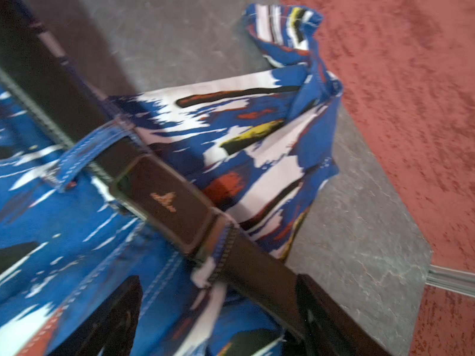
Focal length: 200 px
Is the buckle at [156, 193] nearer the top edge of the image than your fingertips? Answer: Yes.
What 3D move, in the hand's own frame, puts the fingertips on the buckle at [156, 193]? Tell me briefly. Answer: 0.048m to the left, 0.008m up and 0.068m forward to get there.
